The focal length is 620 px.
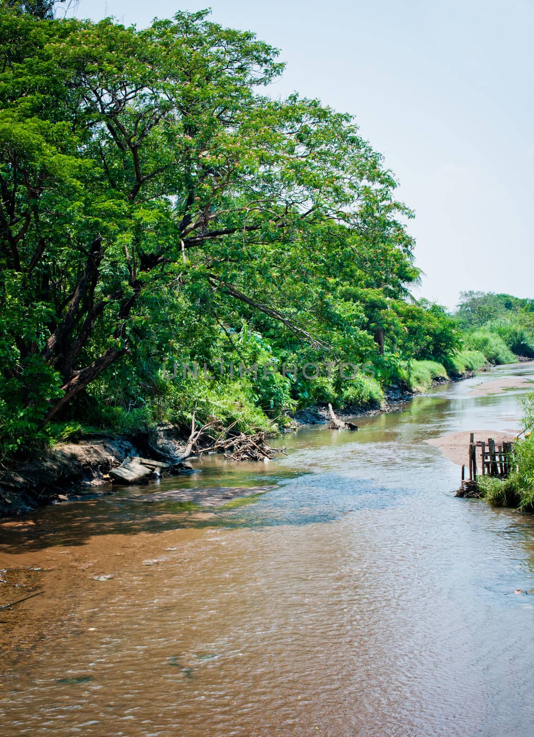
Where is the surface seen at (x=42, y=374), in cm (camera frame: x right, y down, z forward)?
(-443, 12, 1217)

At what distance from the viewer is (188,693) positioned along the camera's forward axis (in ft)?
19.1

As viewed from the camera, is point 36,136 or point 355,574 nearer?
point 355,574

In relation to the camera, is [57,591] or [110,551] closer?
[57,591]

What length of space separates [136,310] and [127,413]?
5580 mm

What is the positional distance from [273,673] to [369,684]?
95 centimetres

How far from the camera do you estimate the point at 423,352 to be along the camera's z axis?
5159 centimetres

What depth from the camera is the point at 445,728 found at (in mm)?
5207

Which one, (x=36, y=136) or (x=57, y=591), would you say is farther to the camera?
(x=36, y=136)

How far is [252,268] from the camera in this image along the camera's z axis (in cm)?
1342

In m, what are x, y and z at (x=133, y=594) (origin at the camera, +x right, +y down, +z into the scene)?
(-1.81, 3.08, 8.38)

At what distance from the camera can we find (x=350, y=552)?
10000mm

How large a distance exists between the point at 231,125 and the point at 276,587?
1063cm

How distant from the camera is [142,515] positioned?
12.8 meters

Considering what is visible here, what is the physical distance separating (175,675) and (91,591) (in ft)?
9.36

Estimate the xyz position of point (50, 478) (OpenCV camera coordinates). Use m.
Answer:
(-4.98, 2.53, 14.18)

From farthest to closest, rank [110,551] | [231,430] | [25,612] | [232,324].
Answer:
[231,430], [232,324], [110,551], [25,612]

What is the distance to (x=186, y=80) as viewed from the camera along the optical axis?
44.9ft

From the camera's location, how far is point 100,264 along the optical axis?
14.8 m

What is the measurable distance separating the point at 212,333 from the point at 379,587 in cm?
754

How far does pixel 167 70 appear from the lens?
13.1 metres

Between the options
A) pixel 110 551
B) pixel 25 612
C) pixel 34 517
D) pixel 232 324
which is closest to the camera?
pixel 25 612

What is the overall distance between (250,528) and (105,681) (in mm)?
5598
